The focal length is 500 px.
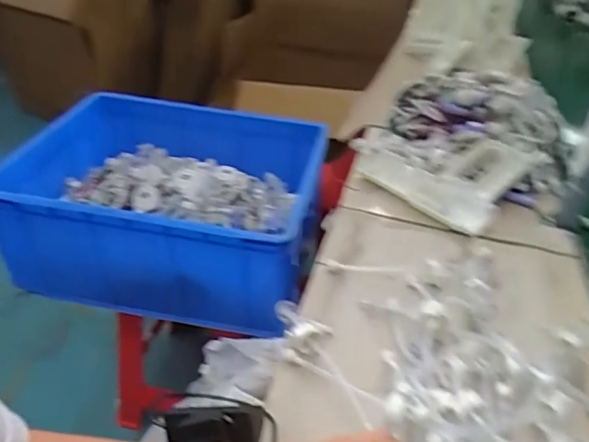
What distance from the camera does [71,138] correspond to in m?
1.042

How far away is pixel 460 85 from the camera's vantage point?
2.843 feet

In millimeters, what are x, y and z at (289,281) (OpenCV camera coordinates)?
(-8, 96, 789)

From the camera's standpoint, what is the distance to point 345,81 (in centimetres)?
198.5

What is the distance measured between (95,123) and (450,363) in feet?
2.775

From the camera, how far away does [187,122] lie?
109.3cm

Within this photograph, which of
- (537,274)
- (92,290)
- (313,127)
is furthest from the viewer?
(313,127)

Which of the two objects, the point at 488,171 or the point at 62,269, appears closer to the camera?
the point at 488,171

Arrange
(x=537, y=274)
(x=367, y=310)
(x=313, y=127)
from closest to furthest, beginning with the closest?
1. (x=367, y=310)
2. (x=537, y=274)
3. (x=313, y=127)

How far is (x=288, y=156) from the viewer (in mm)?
1071

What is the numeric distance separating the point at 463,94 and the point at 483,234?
0.949ft

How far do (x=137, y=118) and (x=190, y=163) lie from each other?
0.214 m

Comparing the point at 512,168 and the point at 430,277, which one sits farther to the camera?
the point at 512,168

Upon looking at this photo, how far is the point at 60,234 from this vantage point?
828mm

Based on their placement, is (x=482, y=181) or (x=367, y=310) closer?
(x=367, y=310)

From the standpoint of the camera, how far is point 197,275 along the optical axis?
2.695ft

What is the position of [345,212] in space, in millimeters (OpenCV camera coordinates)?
(75, -13, 718)

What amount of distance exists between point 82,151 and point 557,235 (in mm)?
905

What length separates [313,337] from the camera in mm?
500

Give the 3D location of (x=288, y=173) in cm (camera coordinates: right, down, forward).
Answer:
(-1.2, -10.5, 110.4)

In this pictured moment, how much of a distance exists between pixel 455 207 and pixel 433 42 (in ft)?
2.484

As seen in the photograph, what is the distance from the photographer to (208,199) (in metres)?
0.964

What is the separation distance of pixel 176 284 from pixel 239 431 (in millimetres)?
530
